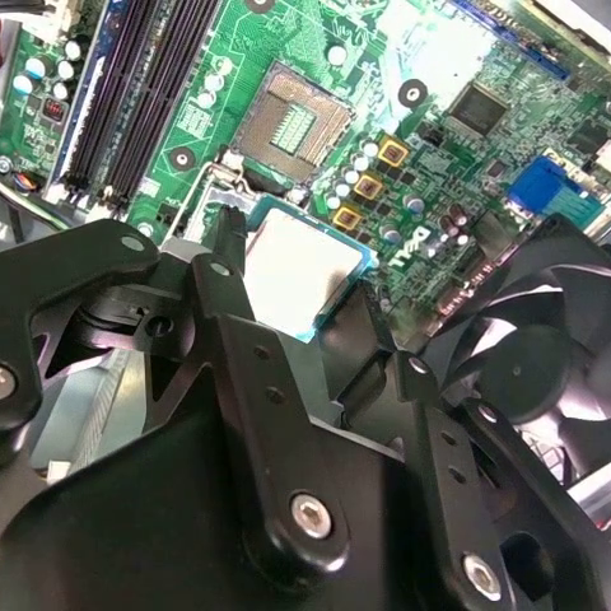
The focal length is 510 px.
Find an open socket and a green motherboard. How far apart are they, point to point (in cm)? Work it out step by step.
Open socket: at (285, 121), depth ≈ 22.2 cm
Green motherboard: at (228, 78), depth ≈ 21.5 cm
Offset across the image ≈ 3.0 cm
Depth offset = 22.2 − 21.5 = 0.7 cm
Straight-line distance = √(offset across the image² + depth offset²) = √(3.0² + 0.7²) = 3.1 cm
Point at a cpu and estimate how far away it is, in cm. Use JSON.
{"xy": [297, 260], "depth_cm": 14.6}
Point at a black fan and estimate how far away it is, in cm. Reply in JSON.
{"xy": [561, 355], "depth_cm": 16.6}
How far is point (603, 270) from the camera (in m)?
0.171
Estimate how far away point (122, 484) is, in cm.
6.2
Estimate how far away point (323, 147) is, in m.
0.228
